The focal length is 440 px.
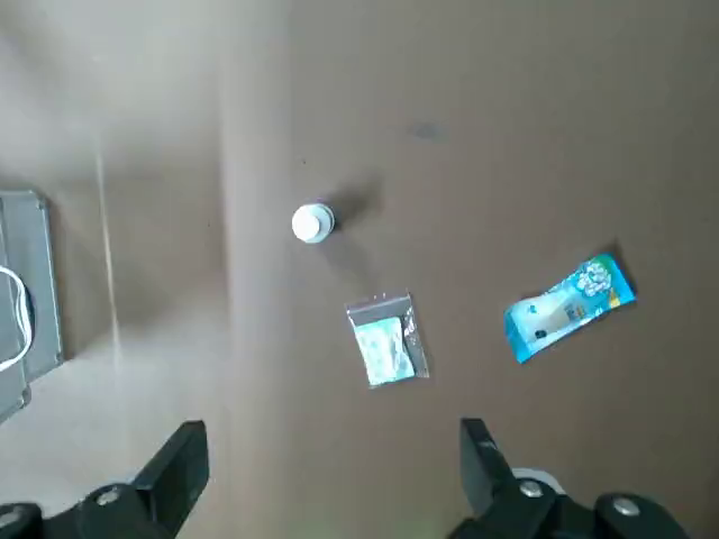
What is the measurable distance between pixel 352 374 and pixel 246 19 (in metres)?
0.483

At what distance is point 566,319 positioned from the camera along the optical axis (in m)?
0.580

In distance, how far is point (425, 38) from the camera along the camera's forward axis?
20.95 inches

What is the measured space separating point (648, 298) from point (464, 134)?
33.1 centimetres

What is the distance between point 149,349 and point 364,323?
0.311 metres

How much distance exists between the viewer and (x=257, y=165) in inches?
22.36

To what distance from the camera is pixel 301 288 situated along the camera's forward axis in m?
0.595

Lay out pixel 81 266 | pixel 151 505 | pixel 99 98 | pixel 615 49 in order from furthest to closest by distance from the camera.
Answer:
pixel 81 266 → pixel 99 98 → pixel 615 49 → pixel 151 505

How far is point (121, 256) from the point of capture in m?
0.598

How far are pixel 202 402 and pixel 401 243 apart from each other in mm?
369

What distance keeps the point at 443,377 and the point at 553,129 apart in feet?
1.174

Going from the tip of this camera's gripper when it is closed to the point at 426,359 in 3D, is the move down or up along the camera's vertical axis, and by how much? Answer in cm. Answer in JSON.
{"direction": "down", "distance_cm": 6.9}

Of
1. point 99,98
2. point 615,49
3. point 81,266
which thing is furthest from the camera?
point 81,266

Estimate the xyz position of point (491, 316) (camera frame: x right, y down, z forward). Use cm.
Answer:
(17.7, 6.1, 59.1)

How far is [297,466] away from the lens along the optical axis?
0.644m

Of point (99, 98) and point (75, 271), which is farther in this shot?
point (75, 271)

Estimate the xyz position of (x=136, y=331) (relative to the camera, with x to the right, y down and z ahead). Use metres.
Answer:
(-0.320, 0.086, 0.617)

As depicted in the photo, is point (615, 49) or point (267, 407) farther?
point (267, 407)

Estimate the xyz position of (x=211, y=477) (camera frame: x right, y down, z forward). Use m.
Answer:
(-0.226, 0.312, 0.653)

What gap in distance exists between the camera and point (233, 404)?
631 mm

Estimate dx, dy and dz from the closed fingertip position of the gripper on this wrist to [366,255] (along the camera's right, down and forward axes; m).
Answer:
(0.016, -0.076, 0.427)

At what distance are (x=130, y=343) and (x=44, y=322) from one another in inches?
4.32

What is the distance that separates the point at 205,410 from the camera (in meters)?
0.634

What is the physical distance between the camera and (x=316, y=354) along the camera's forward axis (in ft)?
2.005

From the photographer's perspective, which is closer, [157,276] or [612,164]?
[612,164]

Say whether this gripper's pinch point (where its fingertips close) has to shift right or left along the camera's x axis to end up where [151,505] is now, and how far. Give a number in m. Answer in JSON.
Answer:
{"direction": "left", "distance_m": 0.042}

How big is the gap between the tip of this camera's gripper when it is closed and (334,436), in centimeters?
51.3
